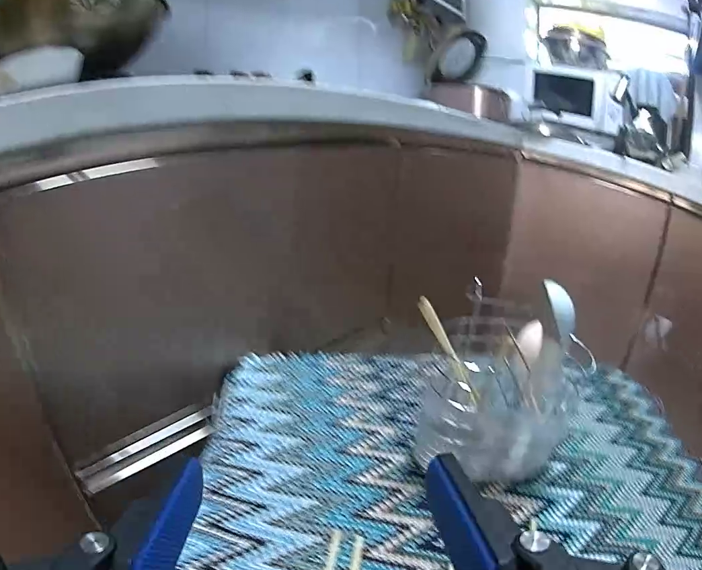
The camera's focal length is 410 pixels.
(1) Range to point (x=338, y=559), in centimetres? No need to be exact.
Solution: 26
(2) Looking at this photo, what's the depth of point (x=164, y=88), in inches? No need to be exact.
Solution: 13
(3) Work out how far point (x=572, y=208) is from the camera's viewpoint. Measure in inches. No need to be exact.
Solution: 39
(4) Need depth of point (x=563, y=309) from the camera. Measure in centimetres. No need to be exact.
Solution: 32
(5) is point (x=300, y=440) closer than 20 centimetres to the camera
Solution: no
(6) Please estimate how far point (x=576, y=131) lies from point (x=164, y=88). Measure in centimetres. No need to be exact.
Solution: 152
